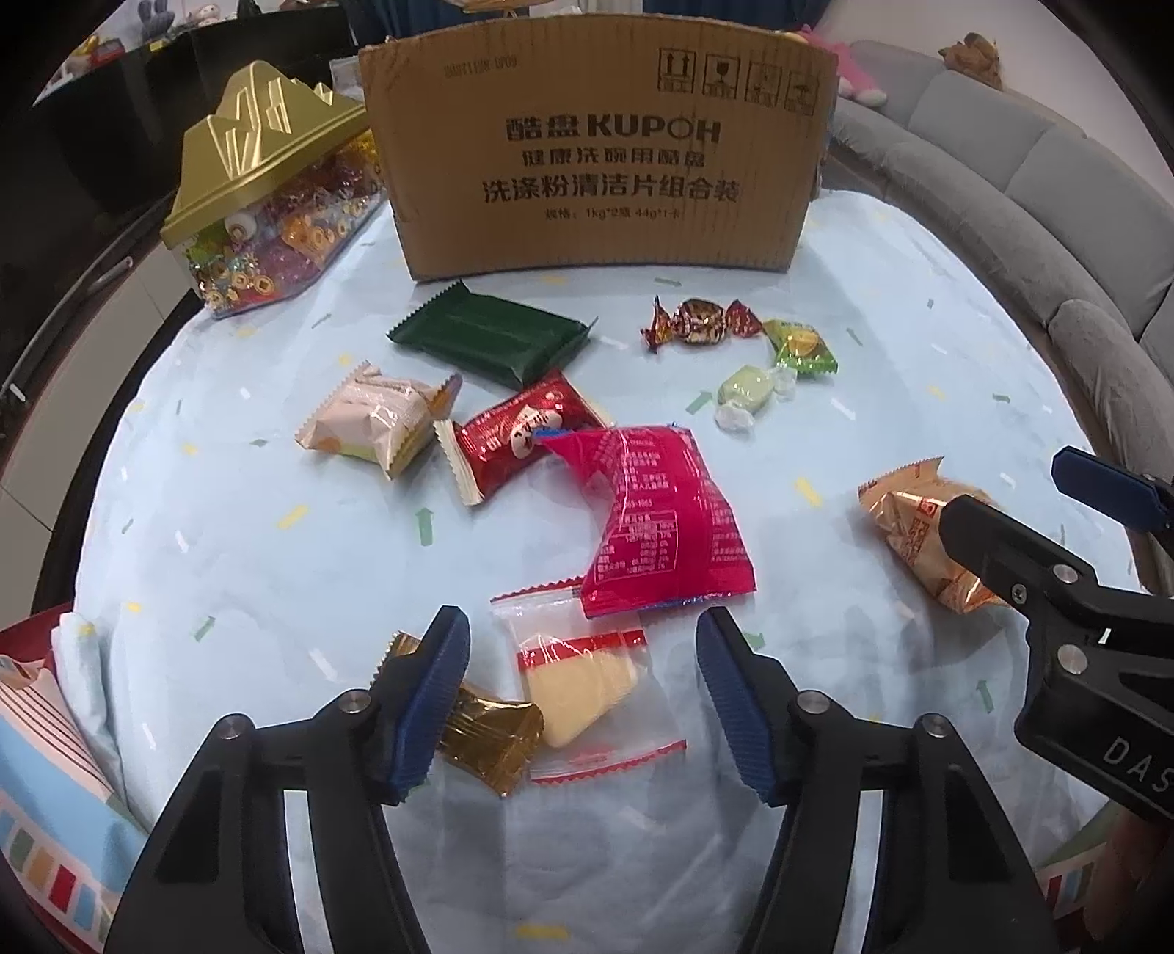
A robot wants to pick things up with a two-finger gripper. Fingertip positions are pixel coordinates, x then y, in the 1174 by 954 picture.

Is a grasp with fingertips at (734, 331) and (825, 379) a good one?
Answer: No

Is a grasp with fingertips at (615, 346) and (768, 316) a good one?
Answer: Yes

